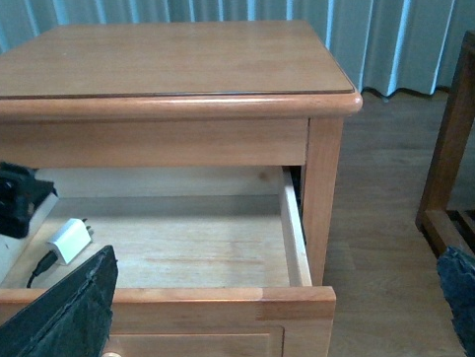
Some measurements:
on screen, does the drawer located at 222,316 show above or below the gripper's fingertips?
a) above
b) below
b
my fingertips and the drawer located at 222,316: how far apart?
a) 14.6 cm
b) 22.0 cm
b
